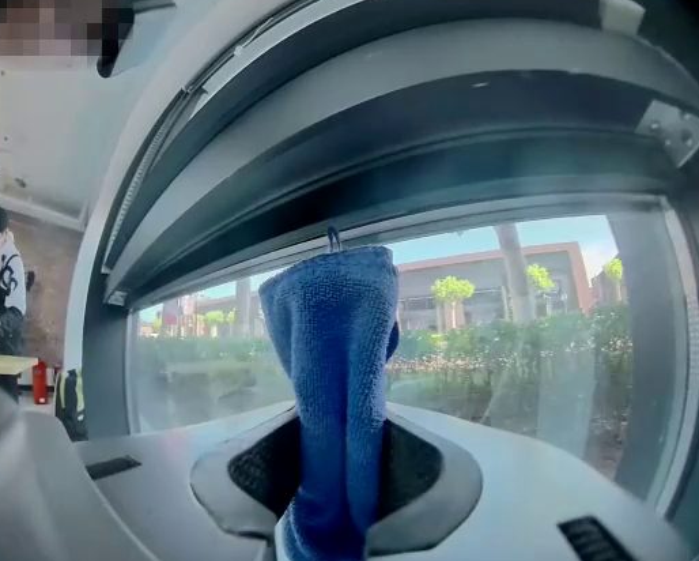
- nearer the camera, the cloth at pixel (339, 396) or the surface at (384, 187): the cloth at pixel (339, 396)
- which farther the surface at (274, 237) vs the surface at (235, 214): the surface at (274, 237)
- lens-to-surface at (180, 260) distance: 6.5 inches
- the surface at (192, 149) observed depth: 5.4 inches
- sensor-to-surface at (272, 262) distance: 7.0 inches
